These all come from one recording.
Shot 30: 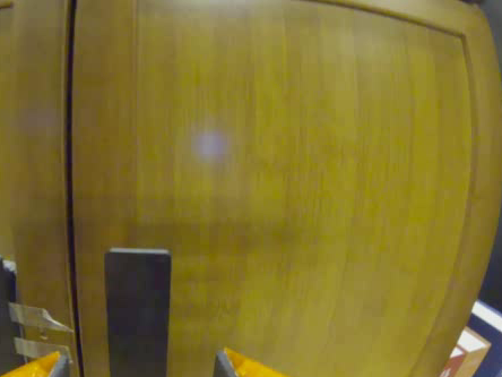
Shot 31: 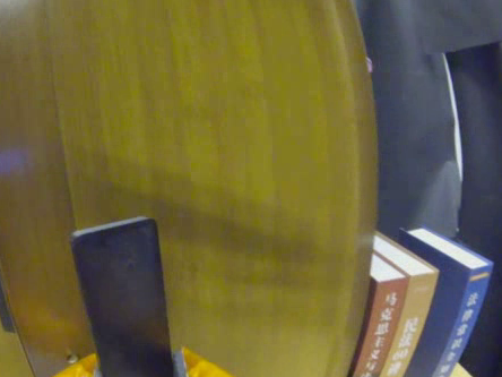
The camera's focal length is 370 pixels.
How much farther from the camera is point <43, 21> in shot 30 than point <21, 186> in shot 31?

2.4 cm

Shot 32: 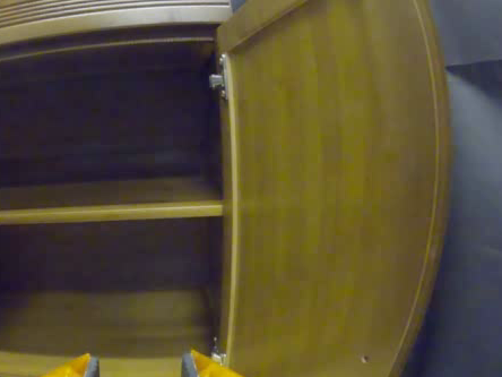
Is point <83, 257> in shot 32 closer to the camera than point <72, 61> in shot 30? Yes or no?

No

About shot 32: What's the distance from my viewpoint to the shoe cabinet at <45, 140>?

60.8 cm

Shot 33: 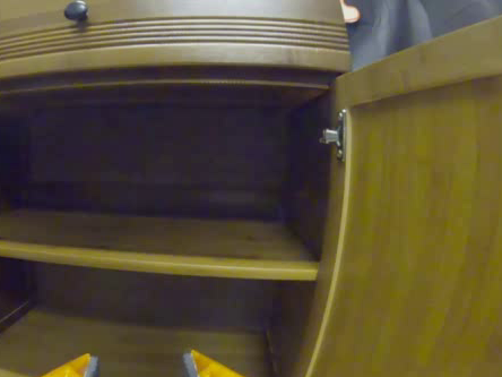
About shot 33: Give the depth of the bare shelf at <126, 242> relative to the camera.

42.6 cm

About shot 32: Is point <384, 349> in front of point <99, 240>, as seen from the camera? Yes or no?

Yes

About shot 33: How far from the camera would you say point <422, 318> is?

21.3 cm

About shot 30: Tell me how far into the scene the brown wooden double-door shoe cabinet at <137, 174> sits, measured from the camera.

17.9 cm

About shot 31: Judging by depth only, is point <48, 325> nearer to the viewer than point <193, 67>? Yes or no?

Yes

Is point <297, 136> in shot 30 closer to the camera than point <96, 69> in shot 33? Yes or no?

Yes

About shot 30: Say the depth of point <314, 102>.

19.0 cm

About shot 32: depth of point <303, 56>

22.8 cm

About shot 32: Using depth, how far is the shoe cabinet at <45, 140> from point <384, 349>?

67.1 cm

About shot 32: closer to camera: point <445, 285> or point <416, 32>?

Point <416, 32>

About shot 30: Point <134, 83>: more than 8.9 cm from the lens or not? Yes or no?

Yes

